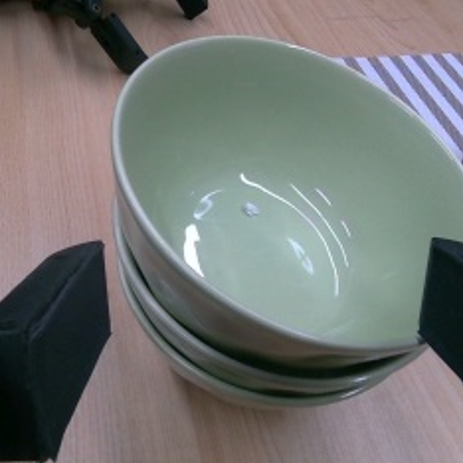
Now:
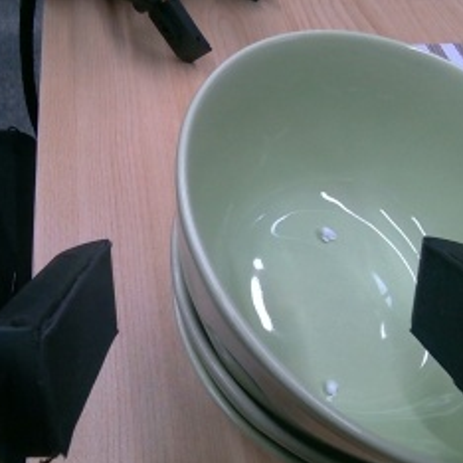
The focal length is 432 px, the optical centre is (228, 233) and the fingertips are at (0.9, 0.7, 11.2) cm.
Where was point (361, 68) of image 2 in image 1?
[271, 68]
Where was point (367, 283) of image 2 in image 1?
[286, 249]
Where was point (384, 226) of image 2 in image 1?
[299, 203]
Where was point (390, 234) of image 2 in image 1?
[304, 209]
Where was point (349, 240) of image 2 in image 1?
[269, 214]
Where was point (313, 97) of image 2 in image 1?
[234, 94]
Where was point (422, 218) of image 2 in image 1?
[329, 196]
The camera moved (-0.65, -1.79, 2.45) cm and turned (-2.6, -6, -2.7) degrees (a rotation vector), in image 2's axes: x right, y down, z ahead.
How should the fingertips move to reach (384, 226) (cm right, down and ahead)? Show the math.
Match in image 1: (299, 203)
Lens distortion: small
With the camera's turn undone = (299, 203) rotated by (2.6, 6, 2.7) degrees = (349, 187)
Shift in y = 187 - 226 = -39 px
Pixels from centre = 187 - 233 = -46 px
Depth = (focal length · move down - pixels from centre · move ahead) / shift = (432 · (-1.79) - (-46) · 2.45) / (-39) = (-773.28 - (-112.7)) / (-39) = -660.58 / (-39) = 16.9 cm
Right of the camera = (x - centre x) · depth / focal length = (384 - 228) · 16.9 / 432 = 6.1 cm
Down from the camera = (y - centre y) · depth / focal length = (226 - 233) · 16.9 / 432 = -0.3 cm
From the fingertips = (right, down, depth) - fingertips = (6.1, -0.3, 16.9) - (0.9, 0.7, 11.2) = (5.2, -1.0, 5.7) cm
Would closing now pinch that exact spot? no
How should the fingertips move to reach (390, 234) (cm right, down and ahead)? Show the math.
Match in image 1: (304, 209)
Lens distortion: small
With the camera's turn undone = (304, 209) rotated by (2.6, 6, 2.7) degrees = (354, 193)
Shift in y = 193 - 234 = -41 px
Pixels from centre = 193 - 233 = -40 px
Depth = (focal length · move down - pixels from centre · move ahead) / shift = (432 · (-1.79) - (-40) · 2.45) / (-41) = (-773.28 - (-98)) / (-41) = -675.28 / (-41) = 16.5 cm
Right of the camera = (x - centre x) · depth / focal length = (390 - 228) · 16.5 / 432 = 6.2 cm
Down from the camera = (y - centre y) · depth / focal length = (234 - 233) · 16.5 / 432 = 0.0 cm
From the fingertips = (right, down, depth) - fingertips = (6.2, 0.0, 16.5) - (0.9, 0.7, 11.2) = (5.3, -0.7, 5.3) cm
Would closing now pinch that exact spot? no
